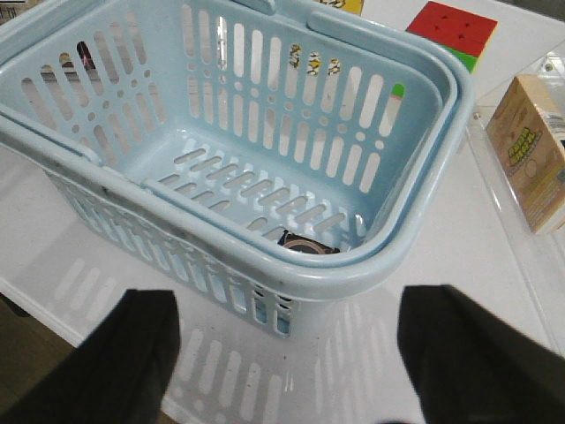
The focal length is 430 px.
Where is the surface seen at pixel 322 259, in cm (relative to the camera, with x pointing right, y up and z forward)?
(2.1, -2.8, 21.3)

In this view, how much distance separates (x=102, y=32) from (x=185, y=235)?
237 mm

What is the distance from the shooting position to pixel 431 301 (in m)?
0.101

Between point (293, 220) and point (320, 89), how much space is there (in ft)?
0.443

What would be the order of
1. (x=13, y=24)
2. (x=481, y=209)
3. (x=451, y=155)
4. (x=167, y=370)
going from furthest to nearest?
(x=481, y=209)
(x=13, y=24)
(x=451, y=155)
(x=167, y=370)

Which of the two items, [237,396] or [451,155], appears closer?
[451,155]

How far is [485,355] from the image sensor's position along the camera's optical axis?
83 mm

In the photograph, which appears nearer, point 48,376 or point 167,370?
point 48,376

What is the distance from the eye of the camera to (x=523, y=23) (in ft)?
2.322

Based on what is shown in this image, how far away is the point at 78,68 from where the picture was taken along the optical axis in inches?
14.12

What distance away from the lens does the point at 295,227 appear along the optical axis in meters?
0.443

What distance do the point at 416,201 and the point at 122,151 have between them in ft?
1.046

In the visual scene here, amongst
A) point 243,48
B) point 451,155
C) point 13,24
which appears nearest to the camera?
point 451,155

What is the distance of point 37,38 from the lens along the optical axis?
1.077 ft

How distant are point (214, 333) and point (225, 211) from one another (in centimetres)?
12.6

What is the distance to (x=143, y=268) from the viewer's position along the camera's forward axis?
412 mm

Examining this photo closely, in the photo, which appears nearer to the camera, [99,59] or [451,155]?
[451,155]

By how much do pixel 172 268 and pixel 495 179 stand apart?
371mm

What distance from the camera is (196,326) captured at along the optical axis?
0.380 meters

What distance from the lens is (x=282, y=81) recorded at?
399mm

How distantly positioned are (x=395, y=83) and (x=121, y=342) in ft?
1.032

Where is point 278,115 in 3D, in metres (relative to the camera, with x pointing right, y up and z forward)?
(-0.001, 0.086, 0.433)

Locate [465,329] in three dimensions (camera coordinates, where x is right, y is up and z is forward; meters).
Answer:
(0.039, -0.026, 0.091)
